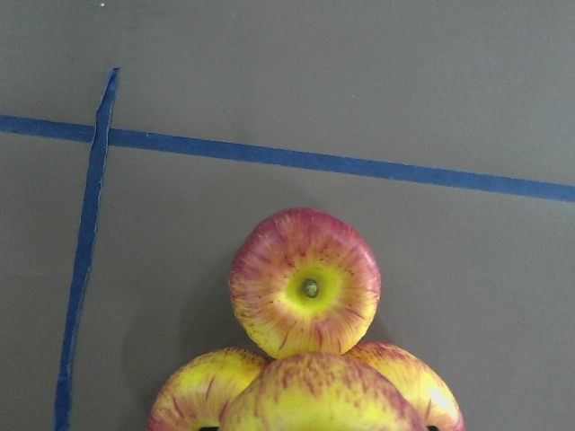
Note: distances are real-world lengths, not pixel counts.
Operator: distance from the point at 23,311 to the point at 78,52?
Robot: 5.8 inches
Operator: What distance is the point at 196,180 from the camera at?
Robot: 9.3 inches
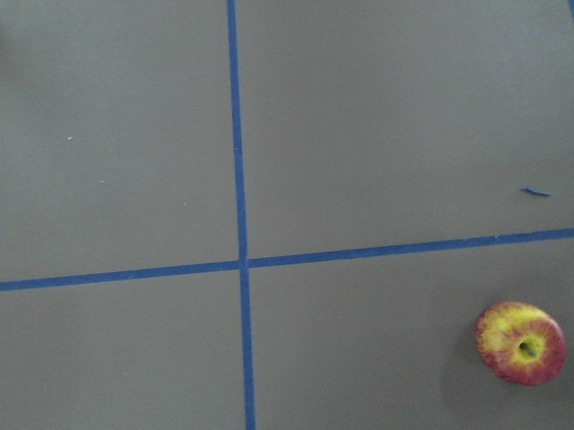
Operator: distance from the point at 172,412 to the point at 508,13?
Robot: 23.0 inches
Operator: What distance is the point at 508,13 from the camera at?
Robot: 19.1 inches
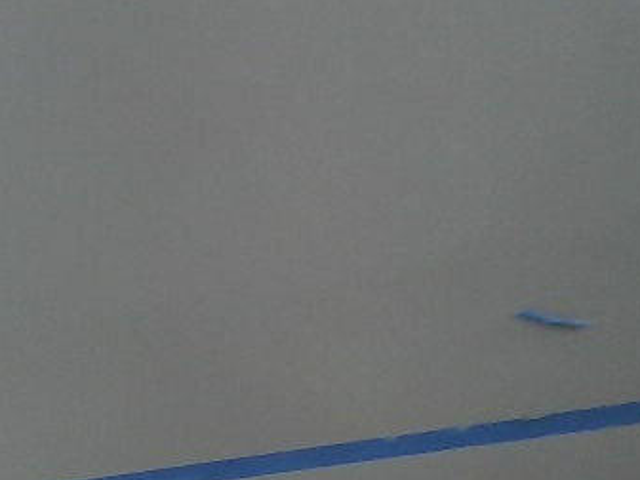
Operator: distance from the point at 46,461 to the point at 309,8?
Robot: 9.6 inches
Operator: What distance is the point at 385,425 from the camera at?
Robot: 15.5 inches
